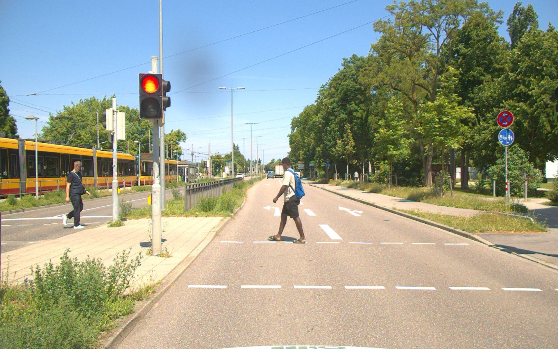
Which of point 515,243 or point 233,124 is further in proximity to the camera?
point 233,124

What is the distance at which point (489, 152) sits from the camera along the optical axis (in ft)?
102

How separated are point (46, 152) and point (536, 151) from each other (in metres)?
31.1

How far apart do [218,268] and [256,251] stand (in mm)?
1772

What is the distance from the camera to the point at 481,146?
32413mm

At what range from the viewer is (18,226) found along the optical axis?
14407 mm

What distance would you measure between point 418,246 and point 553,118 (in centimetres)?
2240

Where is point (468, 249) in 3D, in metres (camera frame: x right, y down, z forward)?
(3.72, 1.50, 9.45)

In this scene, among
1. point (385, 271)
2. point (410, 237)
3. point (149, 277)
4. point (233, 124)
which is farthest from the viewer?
point (233, 124)

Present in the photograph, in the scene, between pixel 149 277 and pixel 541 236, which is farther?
pixel 541 236

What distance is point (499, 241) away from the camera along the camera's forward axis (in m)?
10.4

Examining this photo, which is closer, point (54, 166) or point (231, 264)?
point (231, 264)

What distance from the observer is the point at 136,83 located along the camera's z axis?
7.86m

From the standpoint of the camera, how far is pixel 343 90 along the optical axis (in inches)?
2326

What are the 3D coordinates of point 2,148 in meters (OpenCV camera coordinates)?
(-14.97, -1.19, 24.96)

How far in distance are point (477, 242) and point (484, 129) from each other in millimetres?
26085

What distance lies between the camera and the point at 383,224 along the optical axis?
14.0 metres

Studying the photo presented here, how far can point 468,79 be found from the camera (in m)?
38.4

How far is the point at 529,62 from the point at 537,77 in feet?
4.55

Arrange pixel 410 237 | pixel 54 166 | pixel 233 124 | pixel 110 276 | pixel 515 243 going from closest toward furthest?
pixel 110 276 < pixel 515 243 < pixel 410 237 < pixel 54 166 < pixel 233 124

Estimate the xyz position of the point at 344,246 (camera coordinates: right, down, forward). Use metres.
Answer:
(1.26, 1.47, 9.72)

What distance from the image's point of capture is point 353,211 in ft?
60.9

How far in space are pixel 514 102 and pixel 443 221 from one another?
63.8 ft
